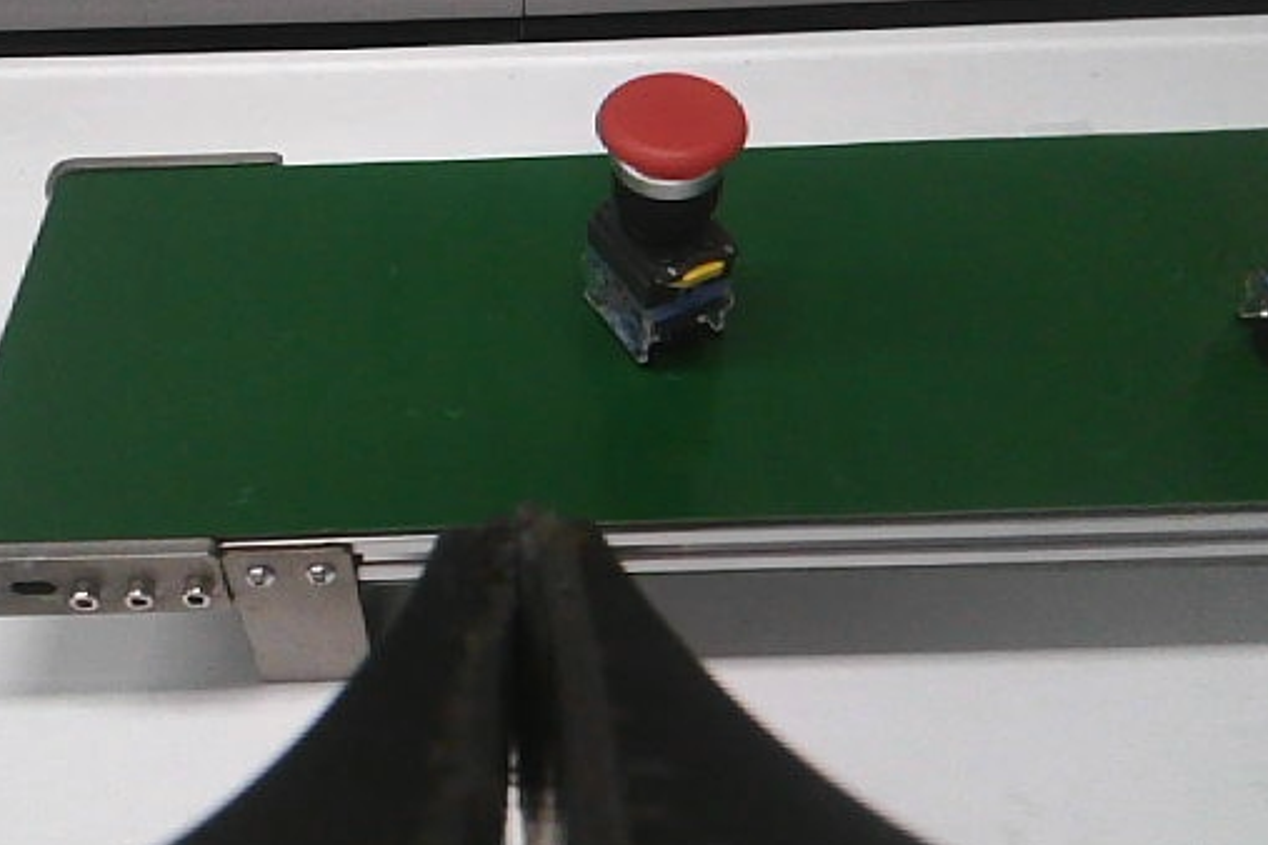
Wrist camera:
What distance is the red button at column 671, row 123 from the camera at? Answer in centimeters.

Around 29.9 cm.

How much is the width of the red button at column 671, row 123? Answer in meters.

Around 0.036 m.

